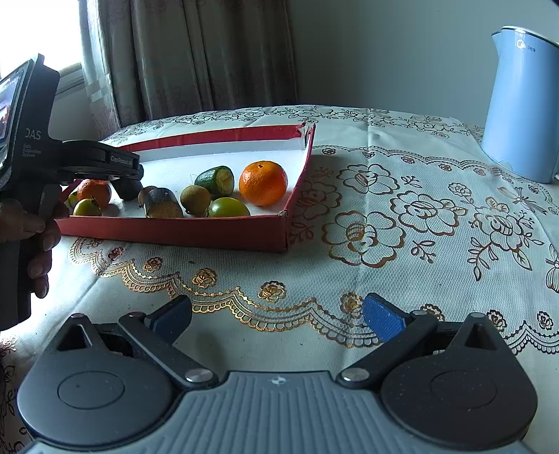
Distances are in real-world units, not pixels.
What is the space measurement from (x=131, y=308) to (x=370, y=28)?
1174 millimetres

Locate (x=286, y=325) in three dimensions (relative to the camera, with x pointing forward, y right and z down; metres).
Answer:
(0.149, 0.004, 0.058)

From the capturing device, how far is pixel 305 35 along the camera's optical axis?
39.00 inches

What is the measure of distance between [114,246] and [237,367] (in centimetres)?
17.5

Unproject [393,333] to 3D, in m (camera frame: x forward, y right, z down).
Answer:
(0.093, 0.046, 0.042)

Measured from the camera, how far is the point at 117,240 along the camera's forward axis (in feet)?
0.75

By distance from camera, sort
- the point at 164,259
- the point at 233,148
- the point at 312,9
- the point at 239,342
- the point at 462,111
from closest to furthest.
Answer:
the point at 239,342, the point at 164,259, the point at 233,148, the point at 462,111, the point at 312,9

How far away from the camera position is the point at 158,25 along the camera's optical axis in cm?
60.7

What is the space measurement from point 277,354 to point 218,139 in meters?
0.29

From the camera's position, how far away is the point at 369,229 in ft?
0.68

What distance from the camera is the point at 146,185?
0.31 metres

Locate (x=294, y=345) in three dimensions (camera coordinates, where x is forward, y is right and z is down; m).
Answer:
(0.138, 0.008, 0.066)

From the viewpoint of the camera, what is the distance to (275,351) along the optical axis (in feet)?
0.45

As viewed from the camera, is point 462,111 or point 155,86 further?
point 462,111

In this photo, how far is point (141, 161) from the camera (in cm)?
37.7

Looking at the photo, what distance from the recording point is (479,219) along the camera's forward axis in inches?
8.00

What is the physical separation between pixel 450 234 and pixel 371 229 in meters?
0.07

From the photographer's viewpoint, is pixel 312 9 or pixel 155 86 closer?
pixel 155 86

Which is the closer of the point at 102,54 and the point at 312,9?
the point at 102,54

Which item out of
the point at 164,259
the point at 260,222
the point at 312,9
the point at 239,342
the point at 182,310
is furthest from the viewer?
the point at 312,9

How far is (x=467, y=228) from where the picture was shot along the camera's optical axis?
19.5 centimetres

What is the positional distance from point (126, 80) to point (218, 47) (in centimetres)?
36.3

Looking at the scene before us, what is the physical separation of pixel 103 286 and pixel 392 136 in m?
0.41
